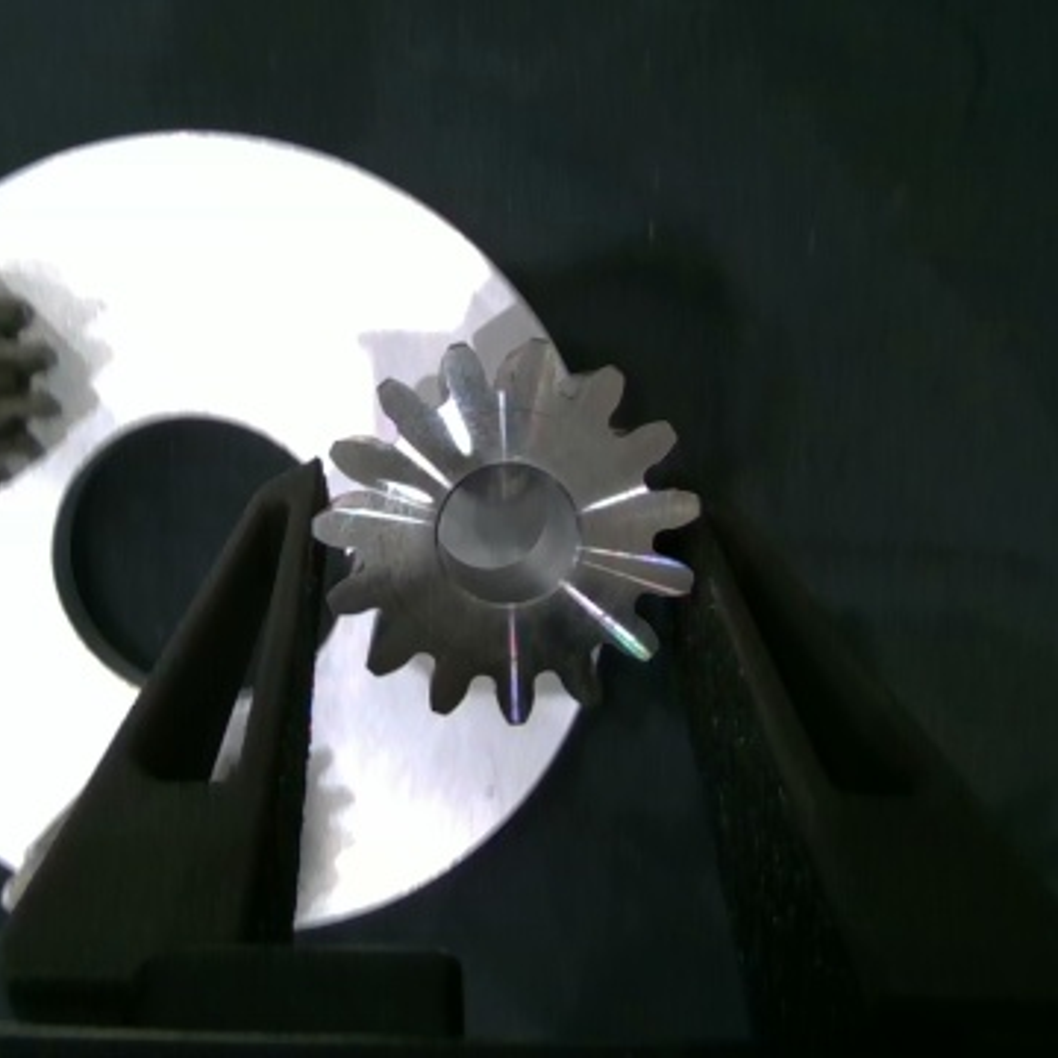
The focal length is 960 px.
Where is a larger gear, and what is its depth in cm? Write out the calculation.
Pixel: (504, 524)
Edges: (492, 678), (521, 347)
Size in pixels = sqrt((521 - 492)**2 + (678 - 347)**2) = 332 px
Physical size ~ 3.6 cm
Depth = focal length * physical size / size in pixels = 960 * 3.6 / 332 = 10.4 cm
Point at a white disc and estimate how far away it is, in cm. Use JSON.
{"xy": [248, 283], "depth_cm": 15.0}
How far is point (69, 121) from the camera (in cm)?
15.6
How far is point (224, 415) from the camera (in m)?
0.153
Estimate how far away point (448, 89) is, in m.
0.152
